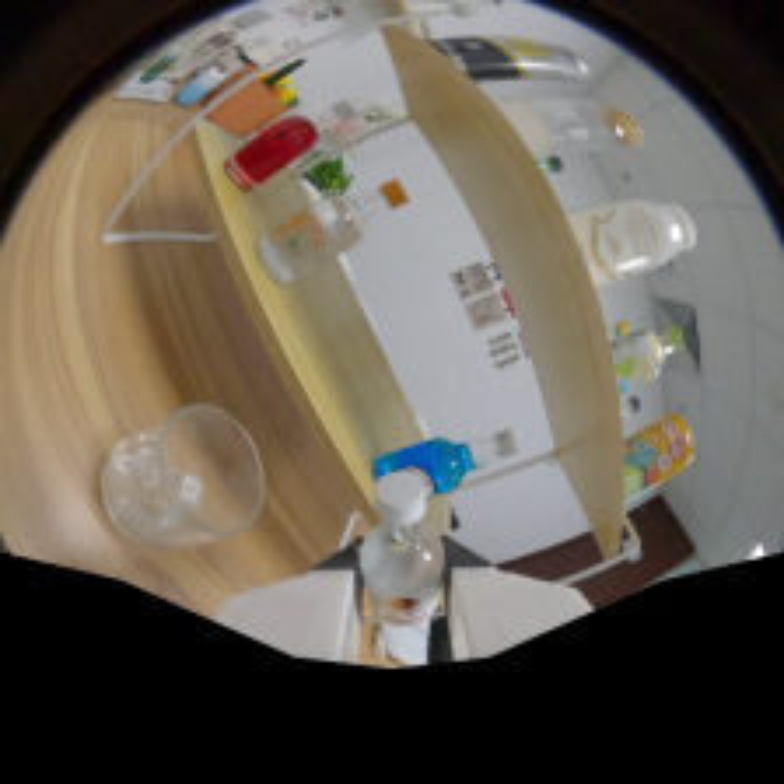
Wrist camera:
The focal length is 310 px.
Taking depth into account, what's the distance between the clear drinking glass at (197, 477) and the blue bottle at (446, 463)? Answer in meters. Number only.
0.165

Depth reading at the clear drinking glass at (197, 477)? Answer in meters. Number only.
0.164

